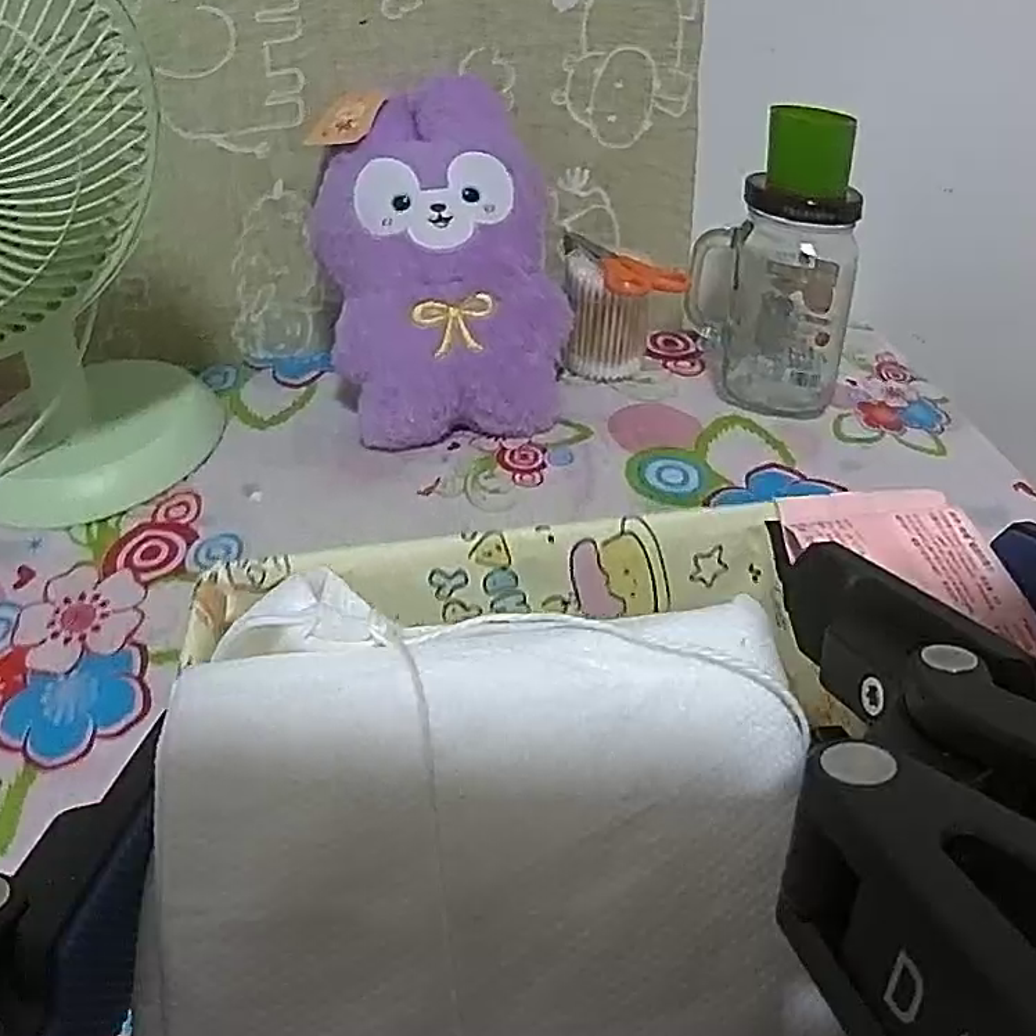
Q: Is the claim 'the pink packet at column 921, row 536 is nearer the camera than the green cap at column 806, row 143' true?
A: yes
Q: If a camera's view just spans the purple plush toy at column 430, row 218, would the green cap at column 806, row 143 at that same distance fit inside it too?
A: yes
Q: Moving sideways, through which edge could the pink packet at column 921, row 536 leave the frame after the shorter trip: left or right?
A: right
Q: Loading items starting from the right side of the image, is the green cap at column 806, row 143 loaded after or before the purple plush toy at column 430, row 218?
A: before
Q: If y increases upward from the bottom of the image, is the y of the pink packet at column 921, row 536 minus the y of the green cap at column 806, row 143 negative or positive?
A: negative
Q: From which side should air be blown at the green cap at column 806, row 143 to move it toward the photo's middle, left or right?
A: right
